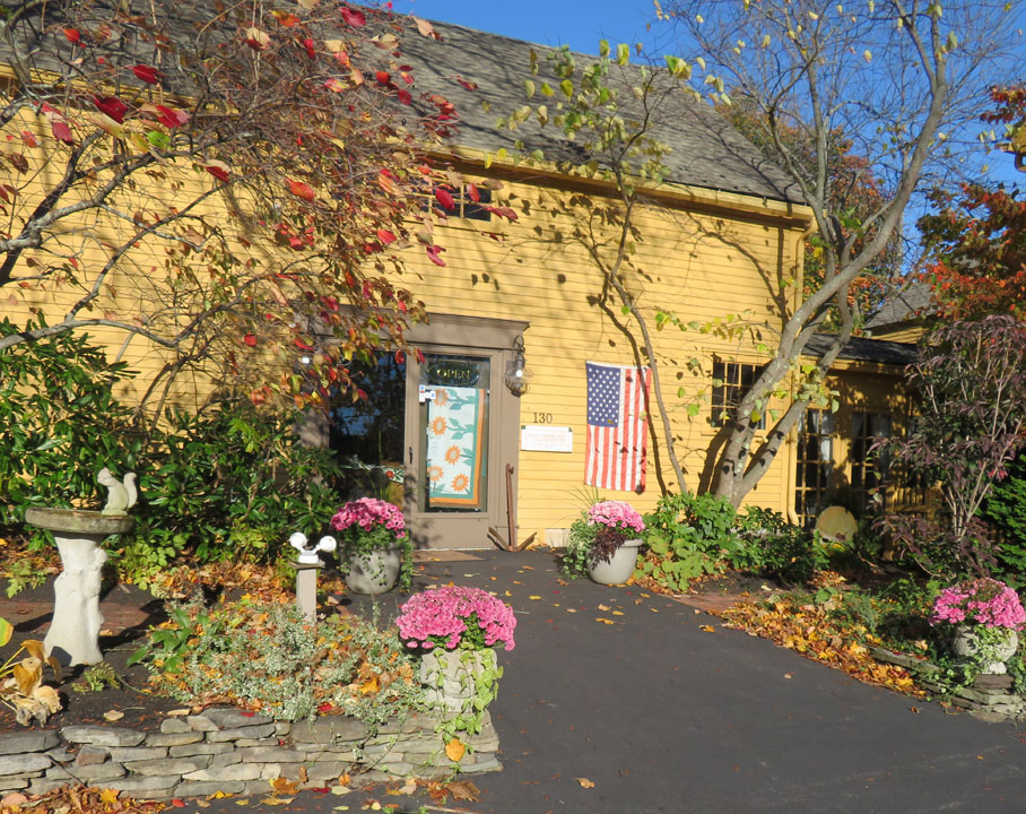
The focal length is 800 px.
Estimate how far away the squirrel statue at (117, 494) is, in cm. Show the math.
Edge pixels: (105, 467), (105, 514)
Real span ≈ 29.5 cm
Apparent span = 514 - 467 = 47 px
Distance from the camera = focal length * real span / apparent span = 800 * 29.5 / 47 = 502.1 cm
